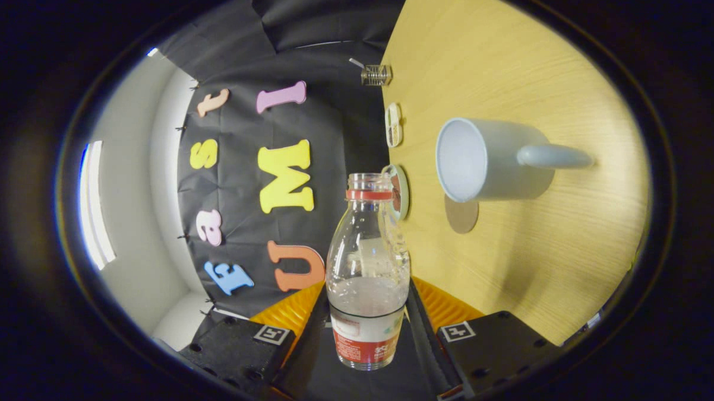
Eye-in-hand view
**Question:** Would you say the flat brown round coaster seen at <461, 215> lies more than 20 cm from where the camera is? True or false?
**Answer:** true

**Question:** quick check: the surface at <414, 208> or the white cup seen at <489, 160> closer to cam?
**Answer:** white cup seen at <489, 160>

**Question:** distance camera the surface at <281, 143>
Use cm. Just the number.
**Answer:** 83.9

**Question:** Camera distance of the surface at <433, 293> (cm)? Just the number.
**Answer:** 10.3

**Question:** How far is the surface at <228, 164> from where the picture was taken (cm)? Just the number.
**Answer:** 83.1

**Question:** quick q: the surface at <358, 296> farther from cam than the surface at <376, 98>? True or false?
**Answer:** false

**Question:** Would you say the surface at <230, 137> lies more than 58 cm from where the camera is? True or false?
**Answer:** true

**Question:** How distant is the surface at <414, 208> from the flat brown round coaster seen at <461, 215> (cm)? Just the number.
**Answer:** 25.4

